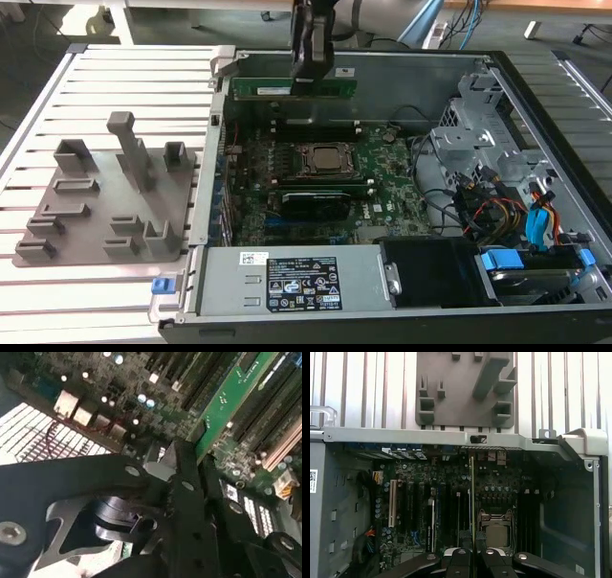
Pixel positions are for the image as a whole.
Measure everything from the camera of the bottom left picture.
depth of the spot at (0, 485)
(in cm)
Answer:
8.6 centimeters
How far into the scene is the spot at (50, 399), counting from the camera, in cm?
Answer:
35.9 centimeters
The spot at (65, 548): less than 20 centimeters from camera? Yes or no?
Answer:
yes
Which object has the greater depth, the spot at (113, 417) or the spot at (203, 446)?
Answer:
the spot at (113, 417)
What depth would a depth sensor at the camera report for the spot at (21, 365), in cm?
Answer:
35.5 centimeters
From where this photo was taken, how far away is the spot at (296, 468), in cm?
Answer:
36.7 centimeters
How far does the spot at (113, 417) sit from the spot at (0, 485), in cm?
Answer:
28.4 centimeters
